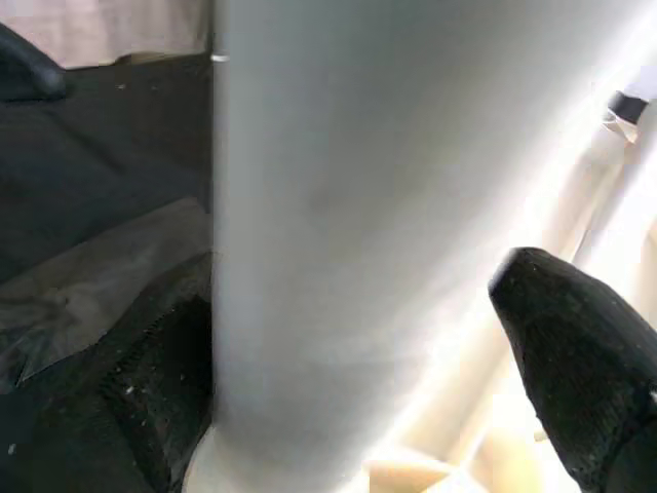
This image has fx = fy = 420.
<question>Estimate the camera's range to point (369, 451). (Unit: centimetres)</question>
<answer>Somewhere near 7.8 centimetres.</answer>
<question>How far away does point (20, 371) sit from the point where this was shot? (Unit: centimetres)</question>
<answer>It's roughly 18.0 centimetres from the lens.</answer>
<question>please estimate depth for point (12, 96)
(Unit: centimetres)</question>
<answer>Close to 16.4 centimetres.</answer>
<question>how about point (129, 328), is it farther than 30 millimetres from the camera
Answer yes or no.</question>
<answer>Yes.</answer>
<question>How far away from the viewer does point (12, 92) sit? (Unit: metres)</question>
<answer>I'd estimate 0.163 metres.</answer>
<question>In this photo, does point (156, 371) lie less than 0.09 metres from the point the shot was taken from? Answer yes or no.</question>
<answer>Yes.</answer>
